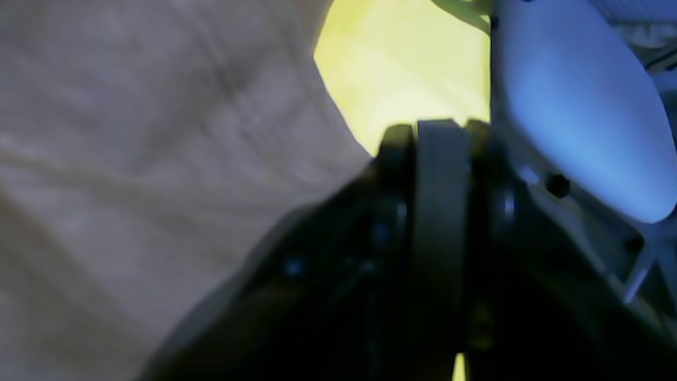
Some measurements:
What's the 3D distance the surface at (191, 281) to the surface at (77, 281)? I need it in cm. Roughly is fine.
approx 2 cm
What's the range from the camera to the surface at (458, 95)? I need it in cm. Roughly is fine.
Approximately 27 cm.
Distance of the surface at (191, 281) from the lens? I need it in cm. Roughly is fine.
14 cm or so.
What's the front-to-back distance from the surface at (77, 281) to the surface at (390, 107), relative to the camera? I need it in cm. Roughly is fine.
It's 11 cm farther away.
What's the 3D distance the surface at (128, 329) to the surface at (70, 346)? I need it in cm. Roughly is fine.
That's roughly 1 cm.
